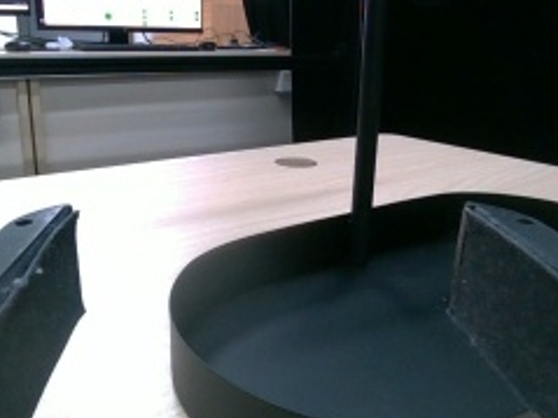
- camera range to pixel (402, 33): 127cm.
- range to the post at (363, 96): 29cm.
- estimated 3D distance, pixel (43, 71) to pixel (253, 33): 91cm.
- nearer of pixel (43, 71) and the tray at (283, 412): The tray at (283, 412).
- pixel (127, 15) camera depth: 172cm.
